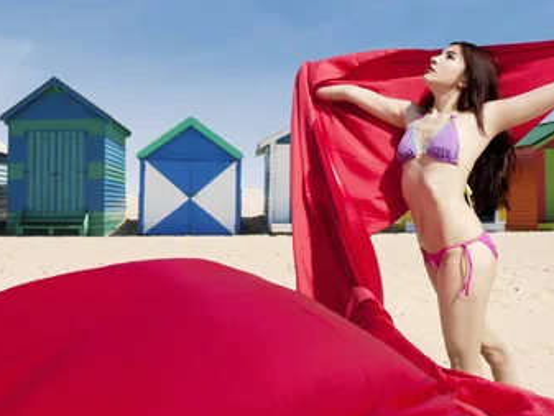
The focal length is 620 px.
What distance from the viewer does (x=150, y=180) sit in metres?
16.5

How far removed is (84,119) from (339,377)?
53.3ft

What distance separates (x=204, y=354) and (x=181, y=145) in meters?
15.9

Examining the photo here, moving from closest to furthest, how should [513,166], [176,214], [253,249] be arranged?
[513,166]
[253,249]
[176,214]

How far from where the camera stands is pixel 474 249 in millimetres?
2716

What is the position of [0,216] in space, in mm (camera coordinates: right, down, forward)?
(-8877, 278, 19220)

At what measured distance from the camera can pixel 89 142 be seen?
16274mm

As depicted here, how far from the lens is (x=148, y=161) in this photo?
16.5 metres

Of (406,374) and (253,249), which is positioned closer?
(406,374)

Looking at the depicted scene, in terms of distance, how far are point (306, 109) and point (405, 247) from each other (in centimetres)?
1092

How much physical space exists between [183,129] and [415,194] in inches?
565

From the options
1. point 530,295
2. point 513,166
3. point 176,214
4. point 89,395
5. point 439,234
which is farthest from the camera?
point 176,214

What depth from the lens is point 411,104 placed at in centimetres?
321

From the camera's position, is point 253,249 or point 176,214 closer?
point 253,249

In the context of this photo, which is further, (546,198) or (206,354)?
(546,198)

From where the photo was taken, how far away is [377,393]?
1168 millimetres

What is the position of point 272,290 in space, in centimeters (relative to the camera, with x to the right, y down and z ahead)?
(-1, 18, 137)

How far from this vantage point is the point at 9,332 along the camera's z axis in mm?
1249

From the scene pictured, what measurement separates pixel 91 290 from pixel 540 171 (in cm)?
1981

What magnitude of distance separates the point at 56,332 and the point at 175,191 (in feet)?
51.2

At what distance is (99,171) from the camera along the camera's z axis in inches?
641

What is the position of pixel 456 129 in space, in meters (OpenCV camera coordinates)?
(0.79, -0.36, 2.83)

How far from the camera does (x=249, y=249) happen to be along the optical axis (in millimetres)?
12863
